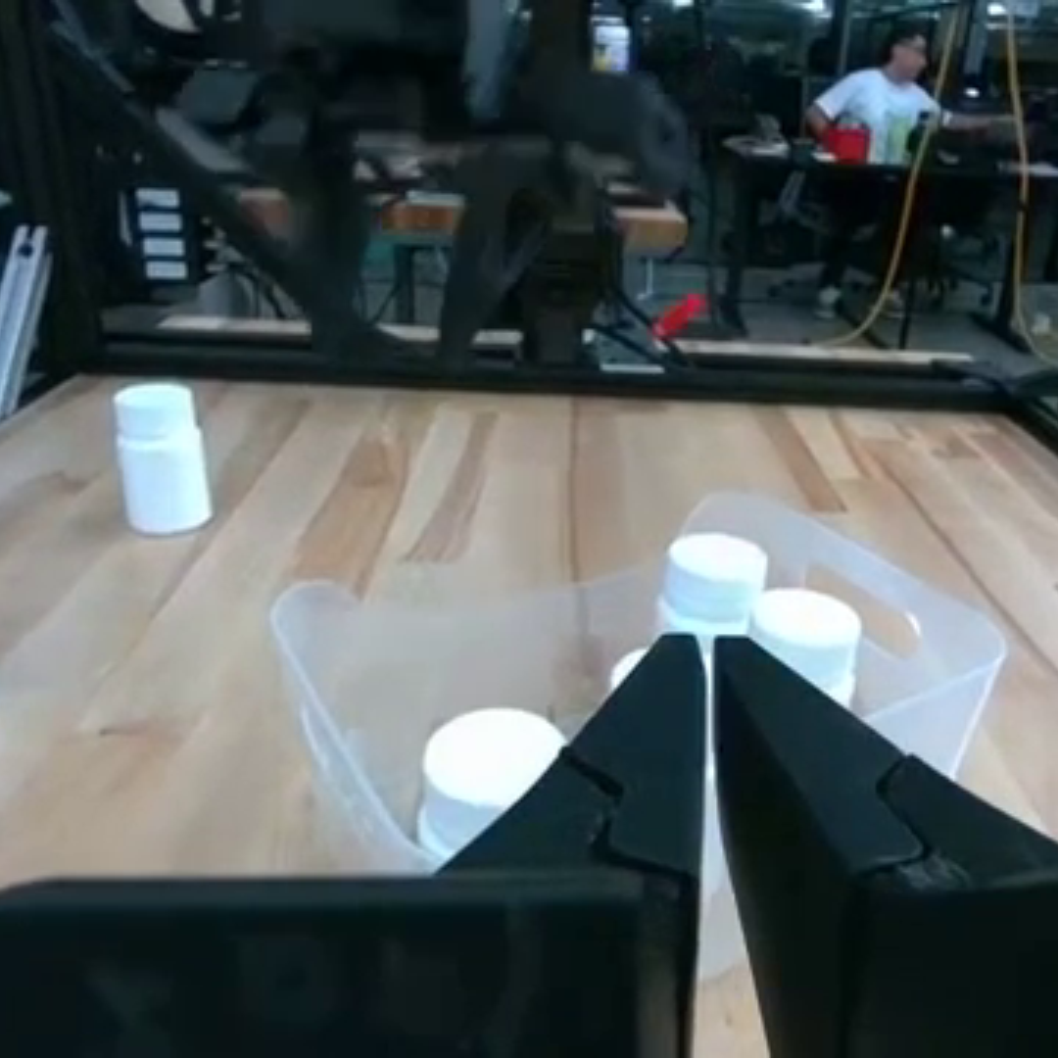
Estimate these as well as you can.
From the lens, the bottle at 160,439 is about 0.48 m away.
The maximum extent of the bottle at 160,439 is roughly 0.08 m.
